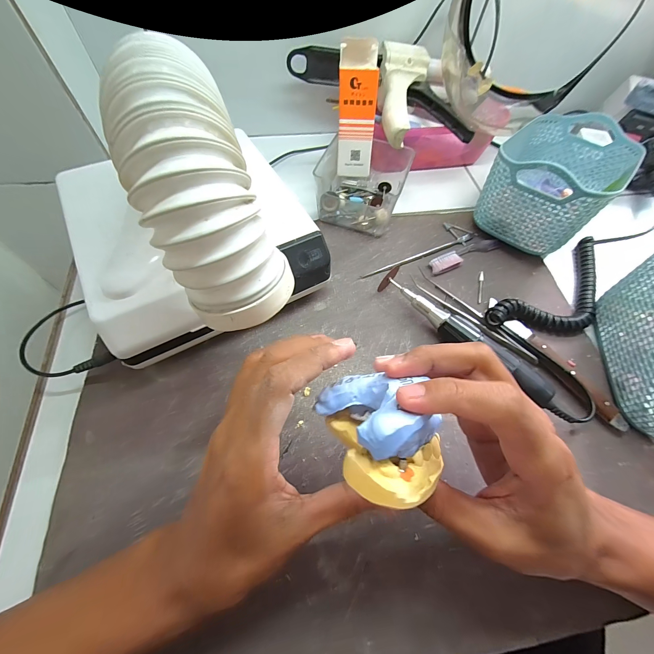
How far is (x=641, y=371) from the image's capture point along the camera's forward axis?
245mm

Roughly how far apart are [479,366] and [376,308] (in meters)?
0.161

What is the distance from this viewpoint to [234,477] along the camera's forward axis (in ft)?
0.445

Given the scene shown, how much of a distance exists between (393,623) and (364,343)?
0.202 meters

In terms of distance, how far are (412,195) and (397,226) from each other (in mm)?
171

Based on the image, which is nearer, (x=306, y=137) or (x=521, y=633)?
(x=521, y=633)

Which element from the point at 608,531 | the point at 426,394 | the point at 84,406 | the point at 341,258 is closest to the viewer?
the point at 426,394

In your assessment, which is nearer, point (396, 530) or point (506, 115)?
point (396, 530)

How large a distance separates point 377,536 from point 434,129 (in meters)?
0.443

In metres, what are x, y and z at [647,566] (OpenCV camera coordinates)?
(0.172, 0.129, 0.156)

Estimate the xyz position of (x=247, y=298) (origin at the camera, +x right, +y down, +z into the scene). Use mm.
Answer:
(-43, -15, 156)

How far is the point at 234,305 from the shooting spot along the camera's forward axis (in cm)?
15.6

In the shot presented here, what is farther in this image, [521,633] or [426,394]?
[521,633]

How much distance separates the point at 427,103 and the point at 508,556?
44.1 cm

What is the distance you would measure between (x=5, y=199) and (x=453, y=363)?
0.624 metres

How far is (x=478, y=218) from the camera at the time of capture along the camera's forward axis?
347 mm

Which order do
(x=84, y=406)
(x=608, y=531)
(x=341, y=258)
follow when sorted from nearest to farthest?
(x=608, y=531) → (x=84, y=406) → (x=341, y=258)

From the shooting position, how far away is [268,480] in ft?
0.455

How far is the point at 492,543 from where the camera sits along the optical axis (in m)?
0.142

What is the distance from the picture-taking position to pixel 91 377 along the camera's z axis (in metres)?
0.253

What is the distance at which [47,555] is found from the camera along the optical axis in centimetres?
19.8

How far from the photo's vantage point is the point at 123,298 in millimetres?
218

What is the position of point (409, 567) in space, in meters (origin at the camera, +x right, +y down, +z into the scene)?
(0.058, 0.169, 0.205)
